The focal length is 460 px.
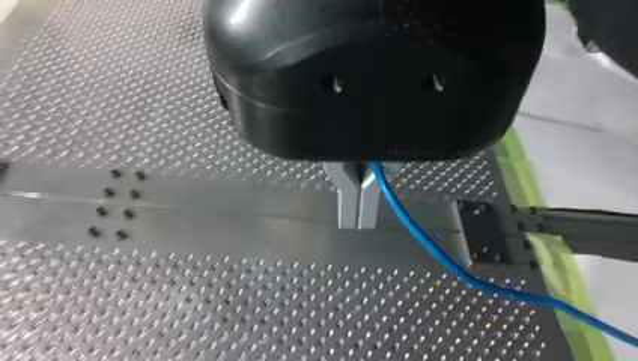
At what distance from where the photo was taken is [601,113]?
0.826 m

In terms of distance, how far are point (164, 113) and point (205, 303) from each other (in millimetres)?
306

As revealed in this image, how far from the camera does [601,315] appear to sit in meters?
0.547

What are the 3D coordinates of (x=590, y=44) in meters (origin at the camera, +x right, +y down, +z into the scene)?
(0.597, -0.337, 1.026)

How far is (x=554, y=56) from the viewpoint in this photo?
949 mm

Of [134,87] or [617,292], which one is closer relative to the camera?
[617,292]

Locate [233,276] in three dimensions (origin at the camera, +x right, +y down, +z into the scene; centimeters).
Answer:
(-10.1, 9.1, 51.1)

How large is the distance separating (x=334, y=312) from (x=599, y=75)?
0.775 m

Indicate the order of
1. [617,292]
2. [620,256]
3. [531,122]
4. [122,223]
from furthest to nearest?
[531,122]
[620,256]
[617,292]
[122,223]

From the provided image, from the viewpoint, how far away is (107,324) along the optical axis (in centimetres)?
45.9

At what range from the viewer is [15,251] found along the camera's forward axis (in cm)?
49.2

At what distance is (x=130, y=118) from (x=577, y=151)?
0.687 m

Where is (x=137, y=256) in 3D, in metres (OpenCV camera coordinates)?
(-0.207, 0.069, 0.510)

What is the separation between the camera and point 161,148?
61.5 cm

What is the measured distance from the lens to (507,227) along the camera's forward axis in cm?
61.4

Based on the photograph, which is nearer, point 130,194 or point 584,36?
point 130,194

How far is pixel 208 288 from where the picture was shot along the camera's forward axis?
19.61 inches

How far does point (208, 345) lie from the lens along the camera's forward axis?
459 millimetres

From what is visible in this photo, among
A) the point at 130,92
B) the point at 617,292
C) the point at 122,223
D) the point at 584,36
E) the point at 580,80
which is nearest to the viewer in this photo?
the point at 122,223

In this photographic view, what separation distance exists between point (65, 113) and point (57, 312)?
11.79 inches

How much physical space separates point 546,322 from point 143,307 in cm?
44.9

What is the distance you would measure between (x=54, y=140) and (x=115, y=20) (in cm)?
29.2

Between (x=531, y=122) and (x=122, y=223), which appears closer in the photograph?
(x=122, y=223)
